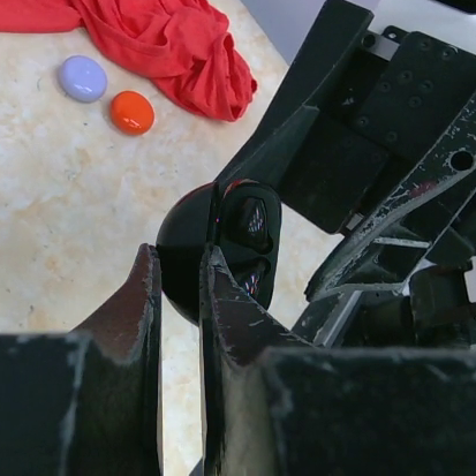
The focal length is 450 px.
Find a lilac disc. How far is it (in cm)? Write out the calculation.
Position in the image: (82, 78)
Edges: (65, 61), (101, 97)
Span in pixels = sqrt((101 - 65)^2 + (97 - 61)^2) = 51 px
True span ≈ 4.9 cm
Distance = focal length * true span / span in pixels = 450 * 4.9 / 51 = 43.2 cm
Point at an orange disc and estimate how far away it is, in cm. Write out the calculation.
Position in the image: (131, 112)
Edges: (132, 91), (132, 134)
Span in pixels = 134 - 91 = 43 px
True span ≈ 4.6 cm
Distance = focal length * true span / span in pixels = 450 * 4.6 / 43 = 48.1 cm
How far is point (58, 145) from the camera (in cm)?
42.3
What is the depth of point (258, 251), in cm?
14.9
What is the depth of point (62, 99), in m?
0.446
